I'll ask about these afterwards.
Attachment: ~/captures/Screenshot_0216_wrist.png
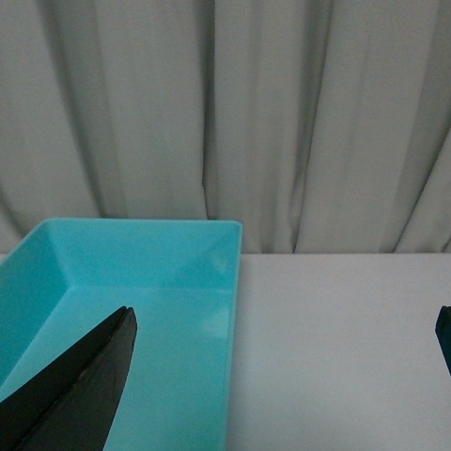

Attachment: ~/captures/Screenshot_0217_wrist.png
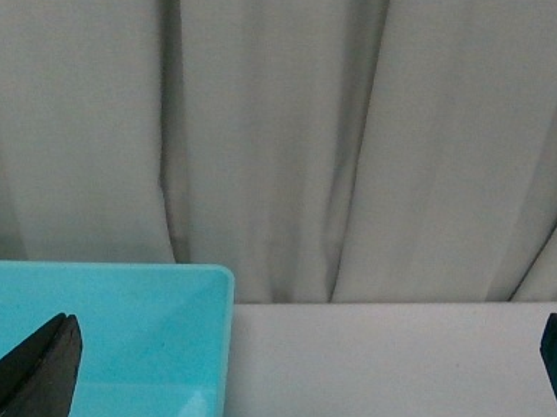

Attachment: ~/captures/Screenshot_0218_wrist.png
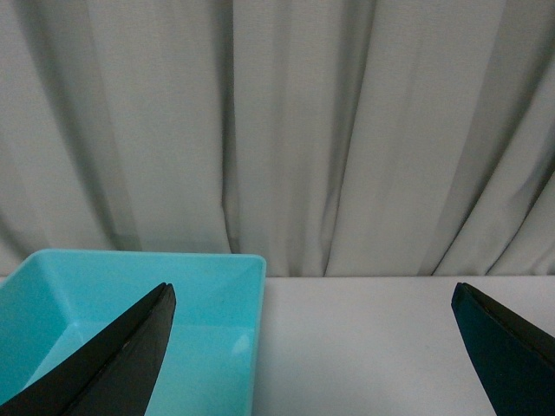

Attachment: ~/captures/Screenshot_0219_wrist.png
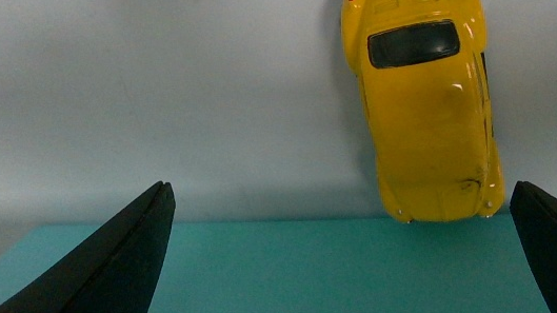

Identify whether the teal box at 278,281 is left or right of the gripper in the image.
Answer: Left.
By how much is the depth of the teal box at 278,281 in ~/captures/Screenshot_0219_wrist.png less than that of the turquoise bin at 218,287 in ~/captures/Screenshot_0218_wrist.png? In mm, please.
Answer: 206mm.
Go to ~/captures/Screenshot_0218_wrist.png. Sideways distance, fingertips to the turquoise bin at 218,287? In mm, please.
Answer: 72mm left.
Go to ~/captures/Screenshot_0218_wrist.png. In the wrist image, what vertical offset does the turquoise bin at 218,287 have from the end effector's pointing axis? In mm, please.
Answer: 187mm down.
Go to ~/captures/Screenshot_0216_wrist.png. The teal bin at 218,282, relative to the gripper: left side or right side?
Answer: Left.
